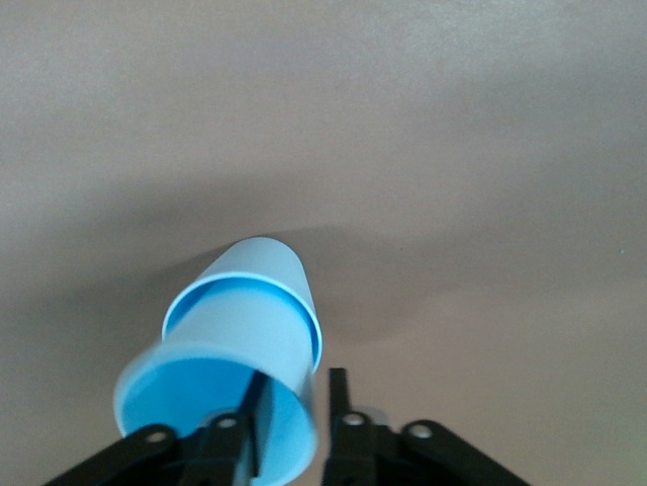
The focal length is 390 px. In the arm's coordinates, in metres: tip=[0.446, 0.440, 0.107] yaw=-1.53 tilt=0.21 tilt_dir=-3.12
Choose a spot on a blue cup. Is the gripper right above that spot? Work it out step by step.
Blue cup: pixel (244, 319)
Going straight down, the gripper lands at: (300, 387)
Error right in the picture ≈ -0.021 m
Error up in the picture ≈ 0.032 m
Picture right, in the arm's axes = (cos(yaw), sin(yaw)) = (cos(-1.53), sin(-1.53)) = (0.041, -0.999)
Picture up, in the arm's axes = (-sin(yaw), cos(yaw)) = (0.999, 0.041)
Move = error right * picture right + error up * picture up = -0.021 * (0.041, -0.999) + 0.032 * (0.999, 0.041) = (0.031, 0.022) m
Target = tip + move = (0.446, 0.440) + (0.031, 0.022) = (0.477, 0.462) m
Length of the move = sqrt(0.031^2 + 0.022^2) = 0.038 m
Lined up (within 0.02 m)? 0.038 >= 0.02, so no
